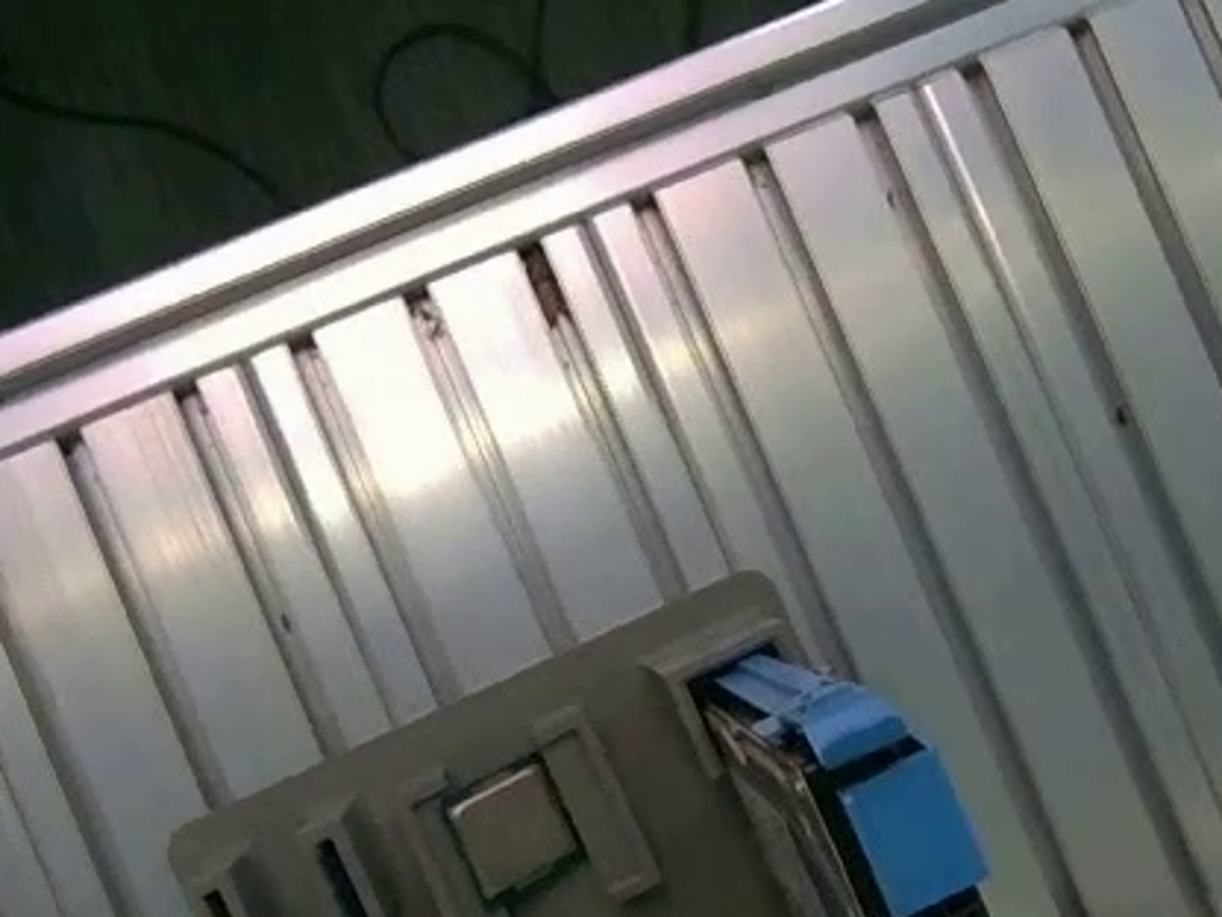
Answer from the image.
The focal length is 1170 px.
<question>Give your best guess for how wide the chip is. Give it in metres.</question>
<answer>roughly 0.031 m</answer>
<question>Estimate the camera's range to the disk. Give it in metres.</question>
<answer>roughly 0.216 m</answer>
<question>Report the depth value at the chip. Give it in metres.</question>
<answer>roughly 0.355 m</answer>
